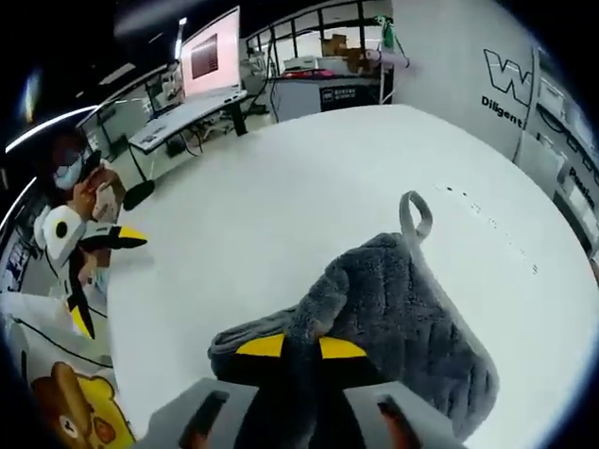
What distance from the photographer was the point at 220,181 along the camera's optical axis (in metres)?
0.351

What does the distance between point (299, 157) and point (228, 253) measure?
240 mm

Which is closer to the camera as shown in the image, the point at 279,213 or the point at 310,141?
the point at 279,213

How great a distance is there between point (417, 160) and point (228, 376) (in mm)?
451

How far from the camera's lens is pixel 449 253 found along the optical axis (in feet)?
0.655

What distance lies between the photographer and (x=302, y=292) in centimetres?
19.1

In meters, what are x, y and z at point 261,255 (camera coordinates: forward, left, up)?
(0.227, 0.045, -0.036)

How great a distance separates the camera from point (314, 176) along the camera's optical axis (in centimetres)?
32.5

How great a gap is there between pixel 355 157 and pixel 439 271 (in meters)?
0.260

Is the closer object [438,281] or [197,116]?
[438,281]

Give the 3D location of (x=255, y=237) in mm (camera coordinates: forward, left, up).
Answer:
(247, 56, -16)

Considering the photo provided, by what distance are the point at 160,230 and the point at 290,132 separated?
38.7 cm

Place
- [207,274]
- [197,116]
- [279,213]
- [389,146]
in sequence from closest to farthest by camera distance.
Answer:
[207,274]
[279,213]
[197,116]
[389,146]

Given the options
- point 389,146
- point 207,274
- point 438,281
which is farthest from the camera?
point 389,146

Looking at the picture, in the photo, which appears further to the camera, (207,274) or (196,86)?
(196,86)

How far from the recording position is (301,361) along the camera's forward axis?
0.084 metres

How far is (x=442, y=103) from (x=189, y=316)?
2.658 meters

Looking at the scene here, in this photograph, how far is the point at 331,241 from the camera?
0.758 feet

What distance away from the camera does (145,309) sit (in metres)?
0.182

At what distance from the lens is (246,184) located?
0.331 m

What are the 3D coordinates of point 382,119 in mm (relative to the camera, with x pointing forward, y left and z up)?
(546, -268, 352)

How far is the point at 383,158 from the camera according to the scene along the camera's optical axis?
1.167 feet

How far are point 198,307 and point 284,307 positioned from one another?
0.098 metres
